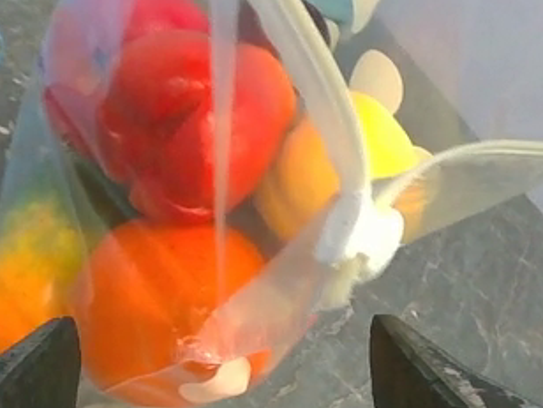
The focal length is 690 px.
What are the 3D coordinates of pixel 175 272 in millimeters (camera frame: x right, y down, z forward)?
(-31, 22, 216)

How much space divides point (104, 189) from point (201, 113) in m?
0.049

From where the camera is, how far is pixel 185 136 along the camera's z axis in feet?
0.698

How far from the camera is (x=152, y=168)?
220mm

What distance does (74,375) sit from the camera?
13.8 centimetres

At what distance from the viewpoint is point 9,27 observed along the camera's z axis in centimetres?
42.3

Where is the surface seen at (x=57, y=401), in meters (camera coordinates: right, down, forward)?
(-0.040, 0.037, 0.124)

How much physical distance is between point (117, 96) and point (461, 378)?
0.157 m

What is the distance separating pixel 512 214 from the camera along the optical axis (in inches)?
27.14

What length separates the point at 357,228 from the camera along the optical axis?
12.4 centimetres

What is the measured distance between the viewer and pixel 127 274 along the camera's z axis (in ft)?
0.734

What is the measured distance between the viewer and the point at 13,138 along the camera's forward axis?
36.2 cm

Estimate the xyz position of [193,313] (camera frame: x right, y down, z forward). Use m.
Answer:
(-0.024, 0.034, 0.211)

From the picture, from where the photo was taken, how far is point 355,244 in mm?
123

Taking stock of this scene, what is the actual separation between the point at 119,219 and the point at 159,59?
5.5cm
